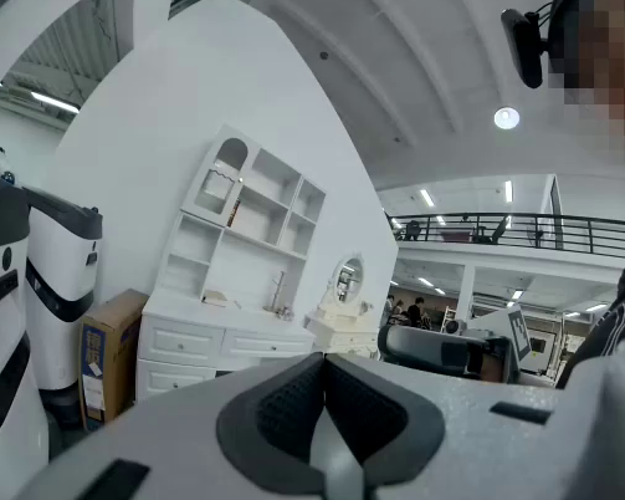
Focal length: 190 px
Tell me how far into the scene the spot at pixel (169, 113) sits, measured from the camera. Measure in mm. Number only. 1054
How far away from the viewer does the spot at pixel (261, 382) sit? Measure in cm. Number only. 7.0
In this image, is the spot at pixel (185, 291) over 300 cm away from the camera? No.
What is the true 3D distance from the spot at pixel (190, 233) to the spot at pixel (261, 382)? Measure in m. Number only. 1.463
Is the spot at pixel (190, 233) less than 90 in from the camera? Yes.
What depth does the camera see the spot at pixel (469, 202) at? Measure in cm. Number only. 486.3
